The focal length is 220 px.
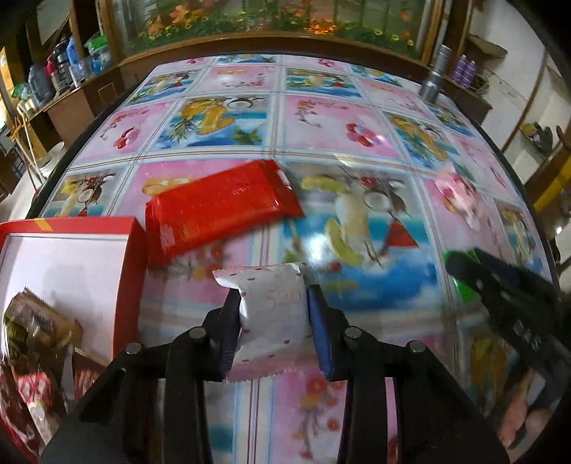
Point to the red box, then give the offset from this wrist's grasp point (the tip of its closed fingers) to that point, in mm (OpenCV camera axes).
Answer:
(135,250), offset (-87, -25, -12)

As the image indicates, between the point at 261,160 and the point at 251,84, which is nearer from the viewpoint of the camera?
the point at 261,160

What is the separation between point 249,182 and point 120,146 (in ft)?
0.647

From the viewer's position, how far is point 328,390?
3.92 inches

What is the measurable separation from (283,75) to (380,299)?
1.237ft

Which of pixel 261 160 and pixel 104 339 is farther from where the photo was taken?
pixel 261 160

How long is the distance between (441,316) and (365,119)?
9.63 inches

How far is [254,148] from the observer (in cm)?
19.8

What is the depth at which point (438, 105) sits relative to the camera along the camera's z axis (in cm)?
33.6

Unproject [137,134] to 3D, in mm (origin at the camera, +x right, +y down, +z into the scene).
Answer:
(-178, -129, 223)

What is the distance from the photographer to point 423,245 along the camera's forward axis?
5.89 inches

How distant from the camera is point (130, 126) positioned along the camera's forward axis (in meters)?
0.235

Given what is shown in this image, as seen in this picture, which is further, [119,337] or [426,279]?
[426,279]

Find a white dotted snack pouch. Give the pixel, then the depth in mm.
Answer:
(272,314), 99 mm

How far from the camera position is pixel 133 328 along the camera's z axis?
0.347 ft

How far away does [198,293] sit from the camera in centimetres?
12.9

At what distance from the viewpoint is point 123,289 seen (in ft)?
0.327

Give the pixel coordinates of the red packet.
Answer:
[217, 207]

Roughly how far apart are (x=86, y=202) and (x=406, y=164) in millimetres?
345

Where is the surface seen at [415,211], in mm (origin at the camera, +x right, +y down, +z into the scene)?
(126, -20, 167)
